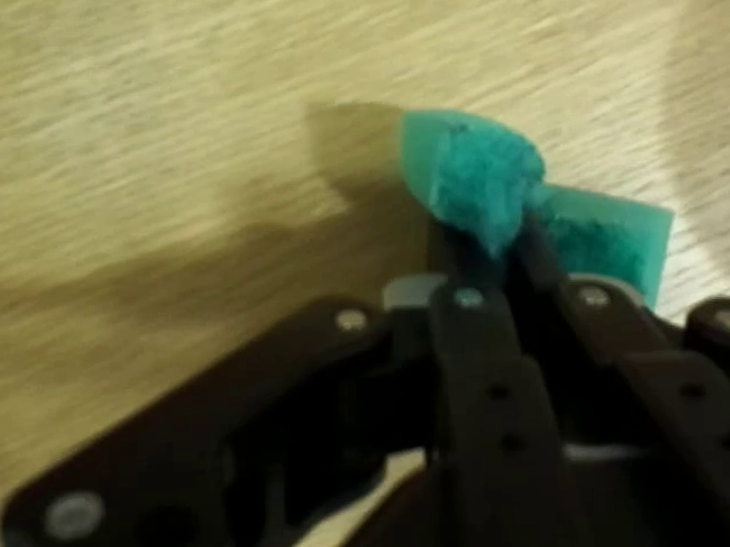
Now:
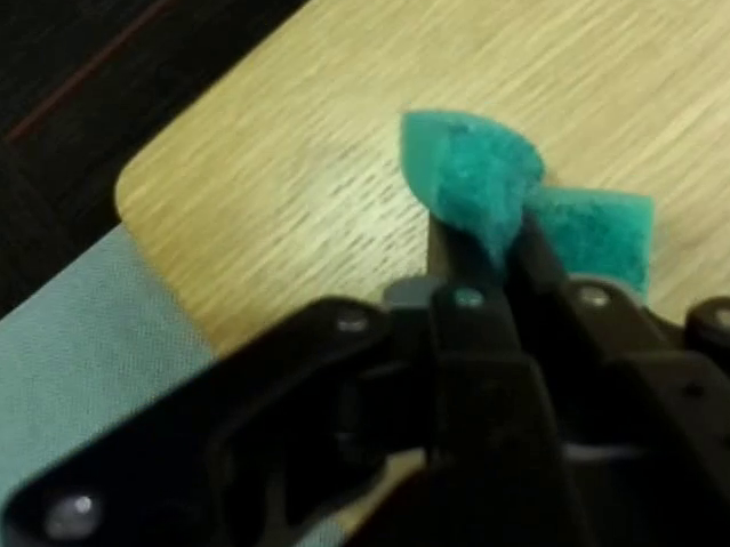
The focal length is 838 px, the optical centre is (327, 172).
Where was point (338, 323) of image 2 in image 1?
on the gripper
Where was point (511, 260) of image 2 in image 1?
on the gripper
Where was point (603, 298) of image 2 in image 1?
on the gripper
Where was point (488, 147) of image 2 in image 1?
moved
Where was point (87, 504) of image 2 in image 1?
on the gripper
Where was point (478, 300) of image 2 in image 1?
on the gripper
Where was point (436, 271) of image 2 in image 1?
on the gripper
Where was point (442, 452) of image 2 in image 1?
on the gripper
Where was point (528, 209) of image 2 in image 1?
on the gripper
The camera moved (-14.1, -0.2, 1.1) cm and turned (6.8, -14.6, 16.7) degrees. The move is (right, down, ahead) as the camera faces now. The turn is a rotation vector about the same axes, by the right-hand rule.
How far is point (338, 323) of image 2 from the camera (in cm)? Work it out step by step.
In image 1: it moves with the camera, so can't triangulate
Estimated depth ≈ 11.8 cm
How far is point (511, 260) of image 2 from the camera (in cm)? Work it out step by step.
In image 1: it moves with the camera, so can't triangulate
Estimated depth ≈ 14.8 cm
